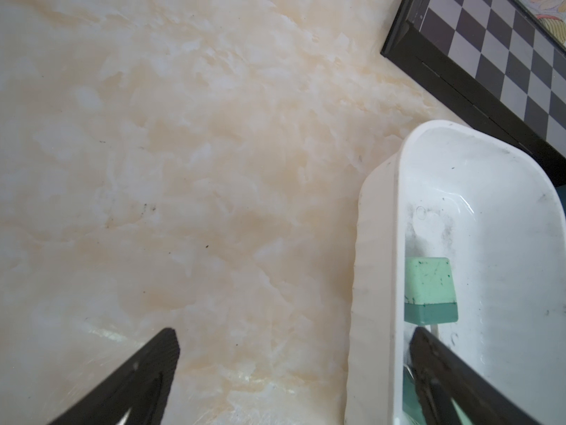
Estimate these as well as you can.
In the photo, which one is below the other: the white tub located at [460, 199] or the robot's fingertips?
The robot's fingertips appear below the white tub located at [460, 199] in the photo.

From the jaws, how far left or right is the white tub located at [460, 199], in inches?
Seen from the wrist camera, the white tub located at [460, 199] is offset from the fingertips by 6.3 in to the right.

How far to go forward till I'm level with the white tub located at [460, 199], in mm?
Measured along the approach axis, the fingertips are short of the white tub located at [460, 199] by 148 mm.

